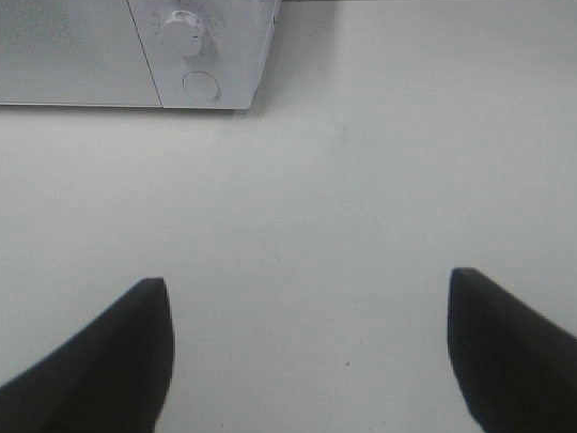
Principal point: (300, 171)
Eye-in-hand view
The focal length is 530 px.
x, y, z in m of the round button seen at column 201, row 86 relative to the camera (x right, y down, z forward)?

-0.096, -0.082, 0.520

